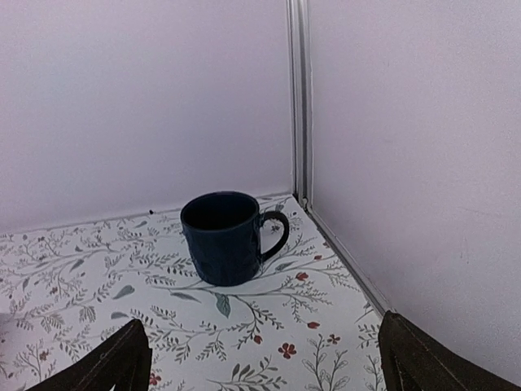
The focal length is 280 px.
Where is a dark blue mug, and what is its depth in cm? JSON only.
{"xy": [223, 236], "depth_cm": 27.2}
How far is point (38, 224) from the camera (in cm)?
45.9
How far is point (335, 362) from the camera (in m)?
0.21
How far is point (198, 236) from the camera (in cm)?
27.6
